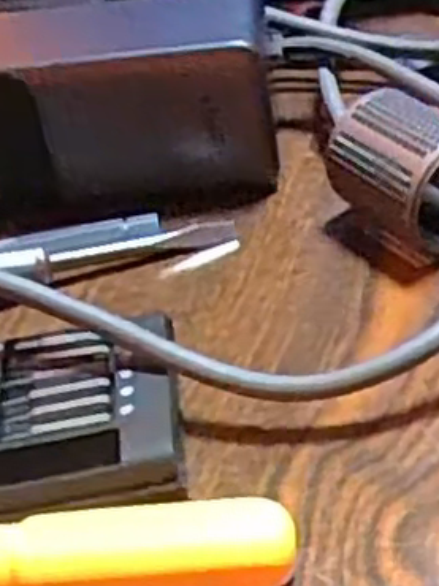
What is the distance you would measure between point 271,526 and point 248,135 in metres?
0.162

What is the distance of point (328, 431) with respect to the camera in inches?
10.63

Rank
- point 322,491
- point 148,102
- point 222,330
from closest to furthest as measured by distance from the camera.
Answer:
point 322,491 < point 222,330 < point 148,102

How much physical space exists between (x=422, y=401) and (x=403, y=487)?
0.098ft

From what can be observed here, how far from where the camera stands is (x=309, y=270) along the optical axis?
327 millimetres

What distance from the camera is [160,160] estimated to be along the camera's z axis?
362 mm

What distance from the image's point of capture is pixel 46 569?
22.6cm

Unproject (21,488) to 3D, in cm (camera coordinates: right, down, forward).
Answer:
(-4.6, 4.6, 25.5)

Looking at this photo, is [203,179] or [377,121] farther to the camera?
[203,179]

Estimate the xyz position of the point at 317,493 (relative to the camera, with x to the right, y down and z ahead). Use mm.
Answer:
(23, 48, 255)

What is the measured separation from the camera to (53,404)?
0.895ft

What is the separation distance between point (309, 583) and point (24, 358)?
0.102m

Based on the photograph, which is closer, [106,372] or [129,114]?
[106,372]

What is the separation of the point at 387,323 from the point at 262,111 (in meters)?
0.089

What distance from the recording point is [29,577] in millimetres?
227

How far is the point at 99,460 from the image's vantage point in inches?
10.13

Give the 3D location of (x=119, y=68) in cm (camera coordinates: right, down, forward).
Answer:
(-3.1, -7.0, 34.3)

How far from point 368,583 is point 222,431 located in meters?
0.062

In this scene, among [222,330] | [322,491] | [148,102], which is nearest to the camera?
[322,491]

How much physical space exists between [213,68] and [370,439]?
137 mm

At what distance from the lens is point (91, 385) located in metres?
0.277

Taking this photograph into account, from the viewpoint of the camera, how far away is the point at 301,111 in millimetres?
415

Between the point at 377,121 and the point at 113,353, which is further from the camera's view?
the point at 377,121
